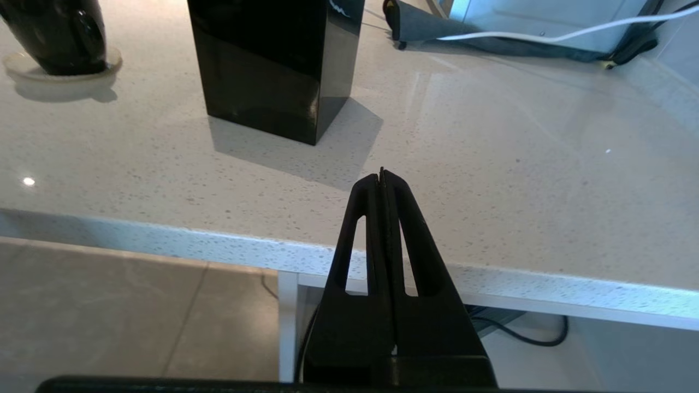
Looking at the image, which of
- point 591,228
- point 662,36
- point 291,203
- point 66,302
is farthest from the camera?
point 66,302

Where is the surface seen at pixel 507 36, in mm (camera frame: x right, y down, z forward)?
(272, -278, 606)

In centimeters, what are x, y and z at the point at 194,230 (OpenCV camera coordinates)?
(-12.1, 2.6, 27.3)

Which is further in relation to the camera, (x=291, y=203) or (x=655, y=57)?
(x=655, y=57)

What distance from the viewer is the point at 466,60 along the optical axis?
0.57 meters

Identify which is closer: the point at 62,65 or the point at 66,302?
the point at 62,65

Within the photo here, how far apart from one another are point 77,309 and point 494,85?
1.35m

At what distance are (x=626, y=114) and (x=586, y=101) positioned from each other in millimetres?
60

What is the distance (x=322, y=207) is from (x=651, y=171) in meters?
0.42

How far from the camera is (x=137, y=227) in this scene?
0.28 meters

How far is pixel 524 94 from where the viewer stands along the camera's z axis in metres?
0.52

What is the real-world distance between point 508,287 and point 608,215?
152 millimetres

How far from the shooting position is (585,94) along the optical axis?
0.55 metres

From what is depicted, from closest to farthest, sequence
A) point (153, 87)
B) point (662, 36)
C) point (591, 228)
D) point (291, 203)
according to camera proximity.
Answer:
point (291, 203), point (591, 228), point (153, 87), point (662, 36)

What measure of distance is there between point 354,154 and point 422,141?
8.7 centimetres

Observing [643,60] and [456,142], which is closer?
[456,142]

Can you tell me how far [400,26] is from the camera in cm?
57.6

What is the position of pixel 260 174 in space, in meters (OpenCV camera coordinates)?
(-0.082, -0.020, 0.322)

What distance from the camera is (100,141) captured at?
0.32 metres

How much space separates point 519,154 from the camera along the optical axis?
412mm

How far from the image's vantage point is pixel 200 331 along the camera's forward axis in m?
1.12

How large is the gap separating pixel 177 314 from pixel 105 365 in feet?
0.74

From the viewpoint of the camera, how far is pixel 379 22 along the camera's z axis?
0.65m
